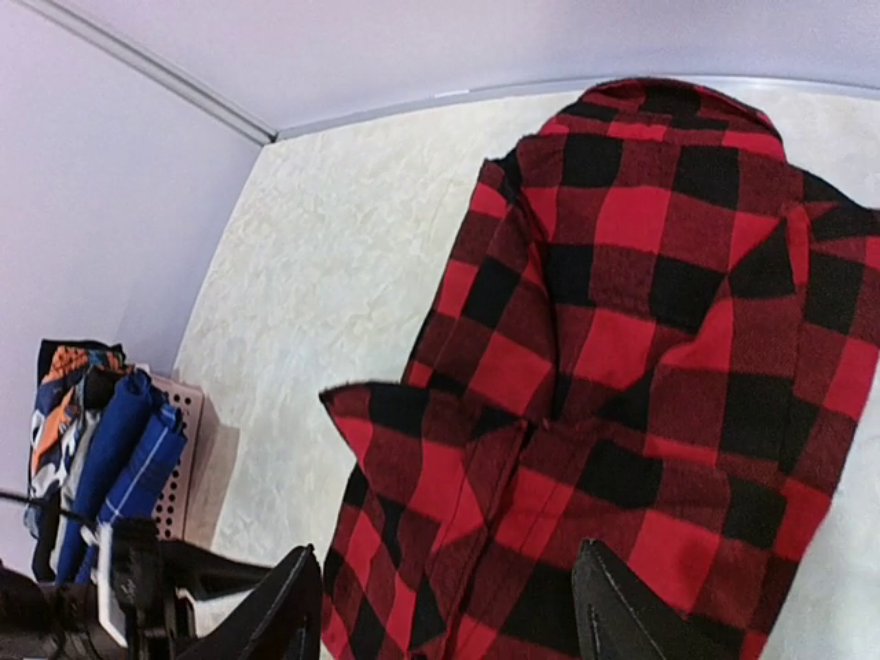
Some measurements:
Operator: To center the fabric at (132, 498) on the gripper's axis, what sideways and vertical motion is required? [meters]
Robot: 0.291 left, then 0.206 down
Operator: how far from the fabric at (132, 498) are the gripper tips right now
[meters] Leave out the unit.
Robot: 0.406
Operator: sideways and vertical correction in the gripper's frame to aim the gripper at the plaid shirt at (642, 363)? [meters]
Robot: 0.103 right, then 0.025 down
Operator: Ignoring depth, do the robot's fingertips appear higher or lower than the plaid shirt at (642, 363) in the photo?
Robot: Lower.
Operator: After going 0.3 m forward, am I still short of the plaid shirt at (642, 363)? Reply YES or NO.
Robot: NO.
